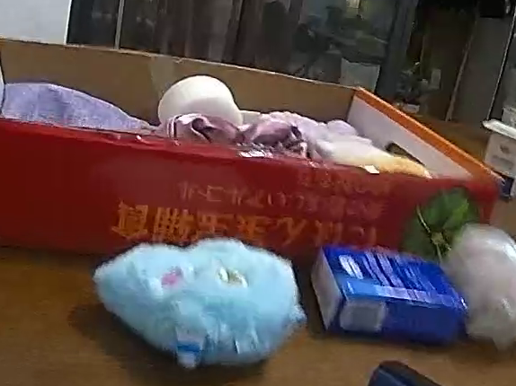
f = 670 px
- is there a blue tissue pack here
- Yes
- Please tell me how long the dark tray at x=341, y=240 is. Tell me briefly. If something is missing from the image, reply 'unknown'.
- unknown
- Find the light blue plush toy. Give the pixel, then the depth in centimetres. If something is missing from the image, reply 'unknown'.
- x=200, y=290, 27.2 cm
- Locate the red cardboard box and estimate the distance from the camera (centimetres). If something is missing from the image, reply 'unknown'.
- x=75, y=187, 32.9 cm
